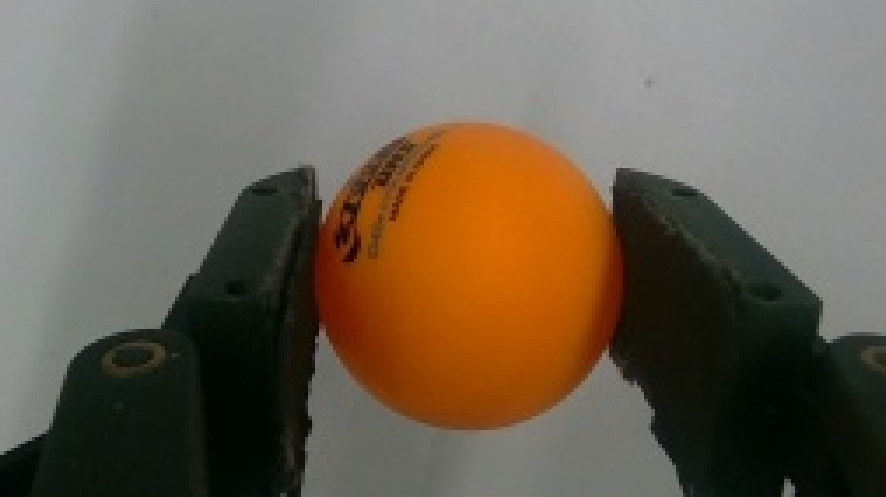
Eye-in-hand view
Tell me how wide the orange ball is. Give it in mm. Approx. 33 mm.
